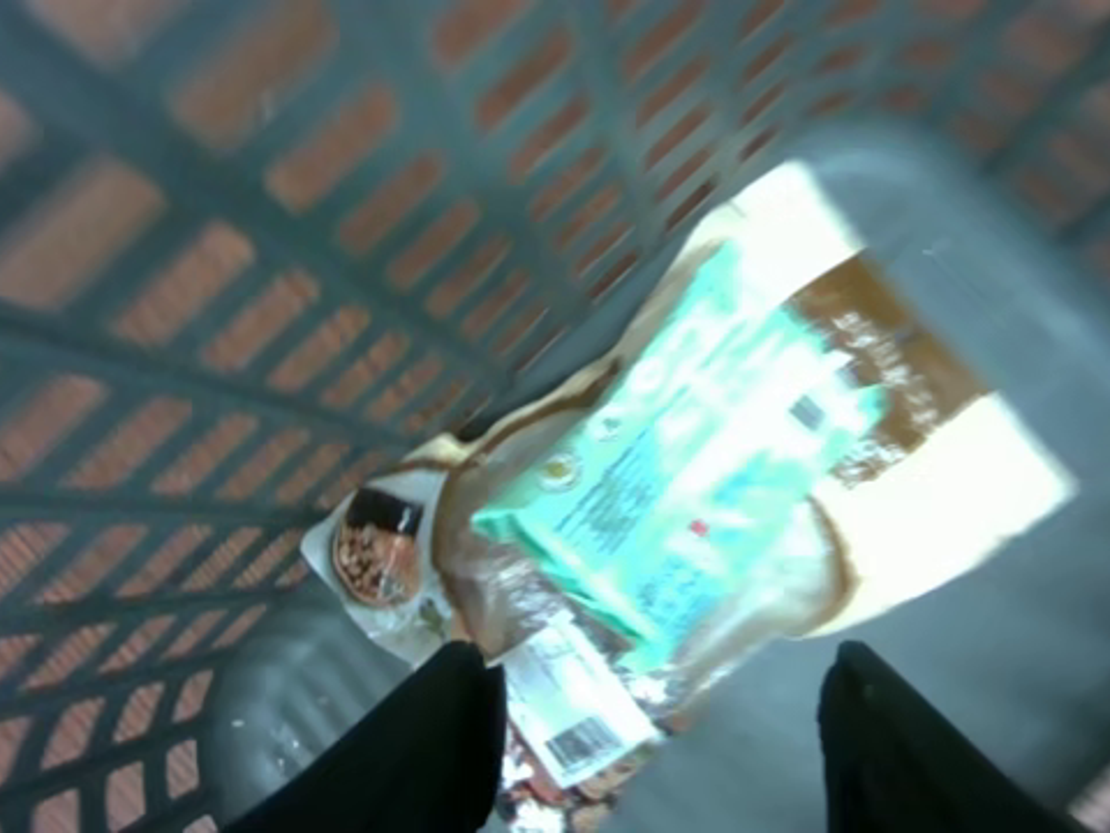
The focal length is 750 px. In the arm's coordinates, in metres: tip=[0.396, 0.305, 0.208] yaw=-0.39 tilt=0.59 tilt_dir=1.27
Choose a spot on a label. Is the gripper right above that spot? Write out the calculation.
Label: at (576, 716)
Spot straight below the gripper: (661, 591)
Error right in the picture ≈ -0.028 m
Error up in the picture ≈ -0.043 m
Picture right, in the arm's axes = (cos(yaw), sin(yaw)) = (cos(-0.39), sin(-0.39)) = (0.925, -0.380)
Picture up, in the arm's axes = (-sin(yaw), cos(yaw)) = (0.380, 0.925)
Move = error right × picture right + error up × picture up = -0.028 × (0.925, -0.380) + (-0.043) × (0.380, 0.925) = (-0.042, -0.029) m
Target = tip + move = (0.396, 0.305) + (-0.042, -0.029) = (0.354, 0.276) m
Length of the move = √((-0.042)² + (-0.029)²) = 0.051 m
Lined up (within 0.02 m)? 0.051 ≥ 0.02, so no
